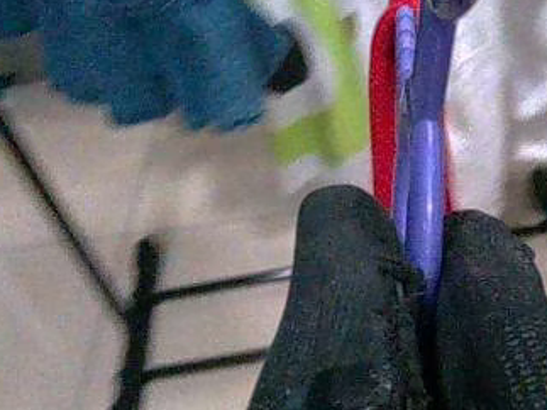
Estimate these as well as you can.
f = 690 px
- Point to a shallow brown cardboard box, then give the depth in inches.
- I don't see a shallow brown cardboard box.
- What's the depth to point (466, 358)?
- It's about 2.6 inches away.
- Point (502, 365) is how far from point (298, 100)?
- Somewhere around 27.8 inches.
- From this vantage point, how far off is the clothes rack at (138, 300)?
- Somewhere near 40.7 inches.
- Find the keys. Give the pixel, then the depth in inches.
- I don't see the keys anywhere in the frame.
